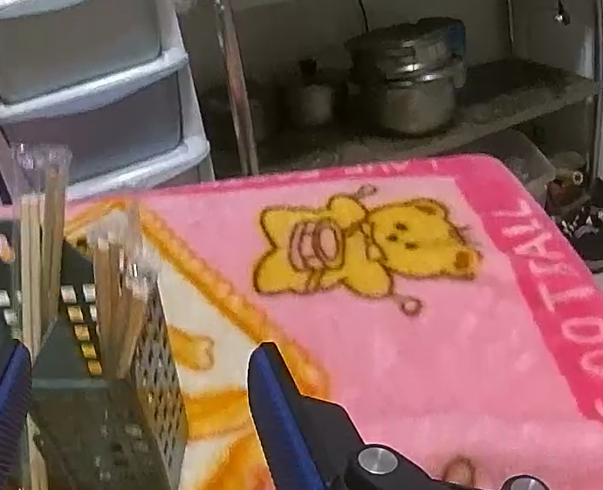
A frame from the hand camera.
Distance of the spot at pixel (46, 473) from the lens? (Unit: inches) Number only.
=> 10.8
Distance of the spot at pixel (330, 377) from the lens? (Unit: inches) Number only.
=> 14.5
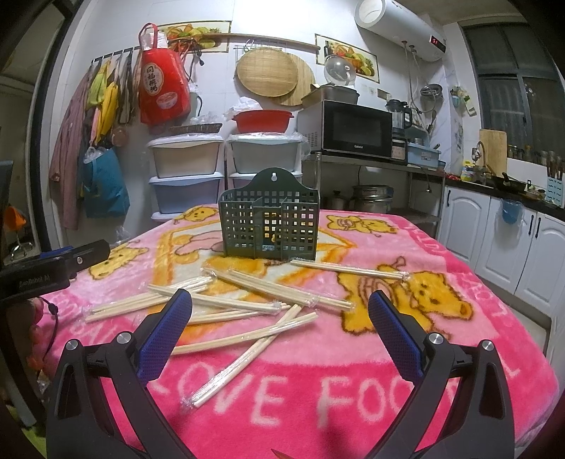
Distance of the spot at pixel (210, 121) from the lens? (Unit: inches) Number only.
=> 34.2
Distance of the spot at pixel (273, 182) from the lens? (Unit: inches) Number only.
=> 16.5
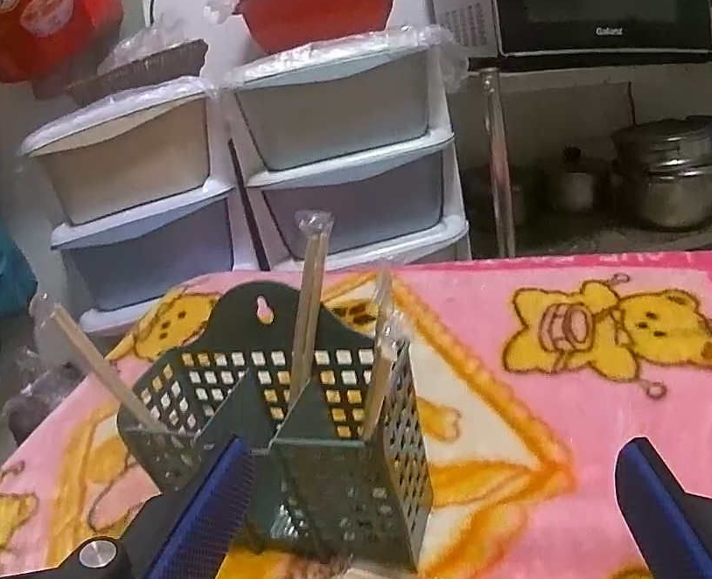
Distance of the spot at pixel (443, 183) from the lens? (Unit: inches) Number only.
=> 35.2
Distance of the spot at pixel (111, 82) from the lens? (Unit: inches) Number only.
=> 30.2
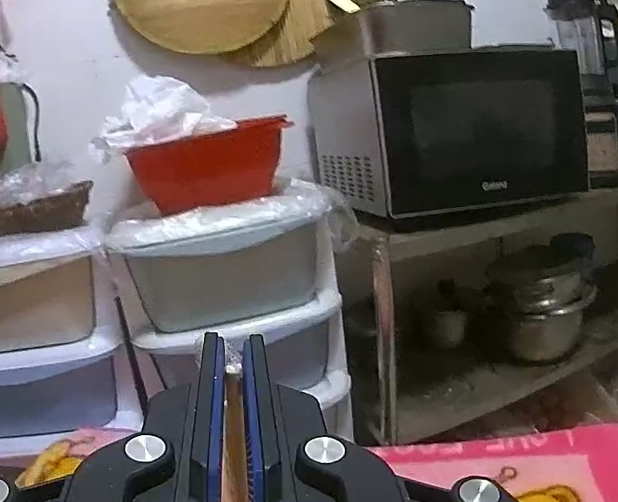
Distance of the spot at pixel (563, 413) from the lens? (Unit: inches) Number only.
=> 41.1
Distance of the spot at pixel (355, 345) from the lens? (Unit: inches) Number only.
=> 41.5
